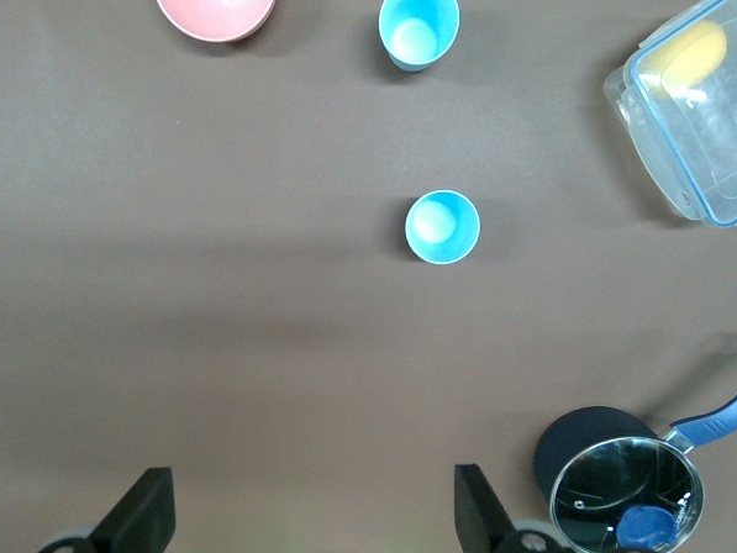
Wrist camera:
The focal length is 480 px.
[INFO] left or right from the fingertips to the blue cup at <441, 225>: right
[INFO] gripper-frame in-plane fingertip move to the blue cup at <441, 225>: 12.4 cm right, 9.8 cm up
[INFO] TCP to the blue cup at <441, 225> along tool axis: 40.7 cm
